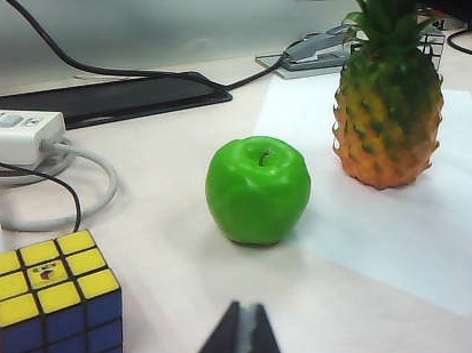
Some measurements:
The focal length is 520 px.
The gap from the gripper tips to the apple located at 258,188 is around 268 mm.
